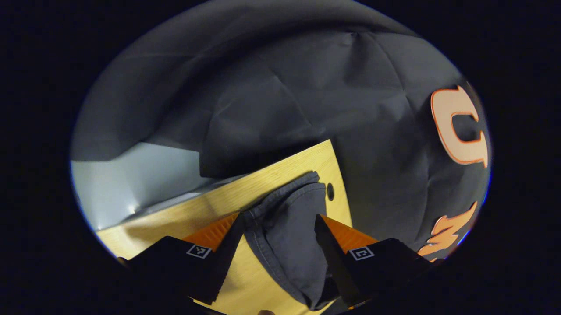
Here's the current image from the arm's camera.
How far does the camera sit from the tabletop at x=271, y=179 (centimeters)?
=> That's 20cm.
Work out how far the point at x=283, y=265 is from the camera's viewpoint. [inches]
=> Depth: 6in.
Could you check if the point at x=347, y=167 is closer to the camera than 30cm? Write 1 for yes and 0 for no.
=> 0
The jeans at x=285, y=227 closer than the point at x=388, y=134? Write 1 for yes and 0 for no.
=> 1
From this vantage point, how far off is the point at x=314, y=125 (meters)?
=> Looks like 0.52m.
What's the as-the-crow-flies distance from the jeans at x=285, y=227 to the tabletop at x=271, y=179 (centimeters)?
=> roughly 8cm
